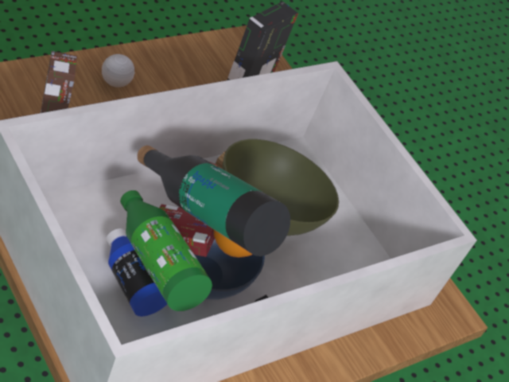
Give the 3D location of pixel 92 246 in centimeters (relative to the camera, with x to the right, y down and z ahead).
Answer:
(-24.2, 8.3, 148.0)

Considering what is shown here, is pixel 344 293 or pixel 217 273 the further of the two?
pixel 217 273

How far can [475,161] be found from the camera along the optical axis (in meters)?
3.389

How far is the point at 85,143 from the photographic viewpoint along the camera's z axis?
147.6 cm

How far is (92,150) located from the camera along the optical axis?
1498 mm

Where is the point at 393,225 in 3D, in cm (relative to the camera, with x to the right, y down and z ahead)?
(22.7, 5.7, 161.7)

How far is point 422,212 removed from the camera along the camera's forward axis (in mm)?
1550

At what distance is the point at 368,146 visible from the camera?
5.341ft

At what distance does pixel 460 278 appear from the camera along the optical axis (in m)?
2.998

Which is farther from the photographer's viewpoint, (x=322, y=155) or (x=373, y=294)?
(x=322, y=155)

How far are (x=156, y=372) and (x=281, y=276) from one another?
347 mm

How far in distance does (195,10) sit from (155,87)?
1796 millimetres

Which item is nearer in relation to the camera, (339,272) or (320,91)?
(339,272)

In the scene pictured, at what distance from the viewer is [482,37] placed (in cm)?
390.7

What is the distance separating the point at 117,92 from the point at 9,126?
378 millimetres

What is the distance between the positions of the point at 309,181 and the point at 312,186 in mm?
10

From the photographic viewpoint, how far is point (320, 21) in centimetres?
366.8
